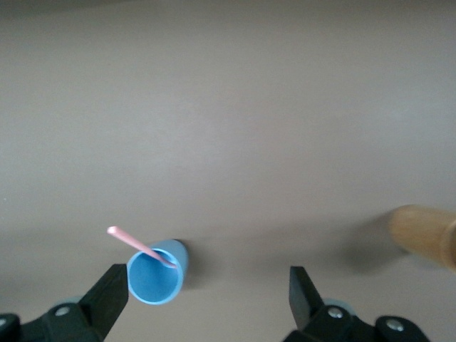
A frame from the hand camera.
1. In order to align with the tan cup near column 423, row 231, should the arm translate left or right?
right
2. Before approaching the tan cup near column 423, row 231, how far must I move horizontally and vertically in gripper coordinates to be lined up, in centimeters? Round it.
right: 29; down: 5
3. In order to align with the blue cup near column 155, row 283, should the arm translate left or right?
left
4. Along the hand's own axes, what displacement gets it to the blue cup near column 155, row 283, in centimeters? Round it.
left: 10; down: 14; forward: 24
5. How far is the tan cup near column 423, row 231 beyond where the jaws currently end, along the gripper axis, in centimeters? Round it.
22
